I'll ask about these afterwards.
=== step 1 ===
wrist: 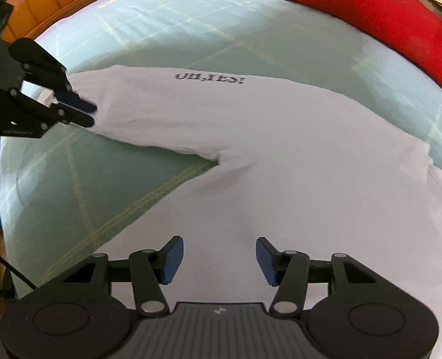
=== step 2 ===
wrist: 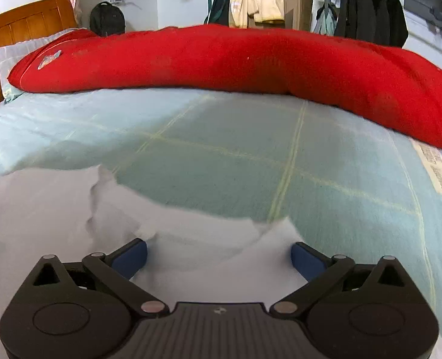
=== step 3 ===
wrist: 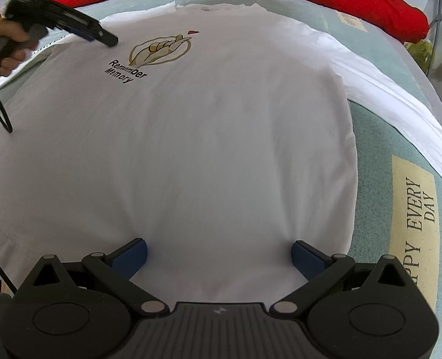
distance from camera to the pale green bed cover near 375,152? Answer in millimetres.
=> 192mm.
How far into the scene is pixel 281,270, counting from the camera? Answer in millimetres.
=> 141mm.
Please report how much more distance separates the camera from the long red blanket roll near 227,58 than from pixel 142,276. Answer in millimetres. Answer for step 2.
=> 223mm.
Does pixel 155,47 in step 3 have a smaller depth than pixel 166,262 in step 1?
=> No.
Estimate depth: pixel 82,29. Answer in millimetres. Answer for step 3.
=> 210mm.
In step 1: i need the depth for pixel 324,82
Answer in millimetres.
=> 254mm.
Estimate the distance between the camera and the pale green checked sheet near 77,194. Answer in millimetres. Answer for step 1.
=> 213mm.
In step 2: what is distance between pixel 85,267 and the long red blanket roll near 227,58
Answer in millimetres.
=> 384mm.
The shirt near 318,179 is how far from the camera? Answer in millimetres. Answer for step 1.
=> 190mm.
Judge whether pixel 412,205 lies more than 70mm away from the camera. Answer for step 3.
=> Yes.
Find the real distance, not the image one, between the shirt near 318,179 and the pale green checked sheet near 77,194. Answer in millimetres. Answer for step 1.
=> 249mm.
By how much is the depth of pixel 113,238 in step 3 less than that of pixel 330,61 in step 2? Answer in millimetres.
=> 159mm.
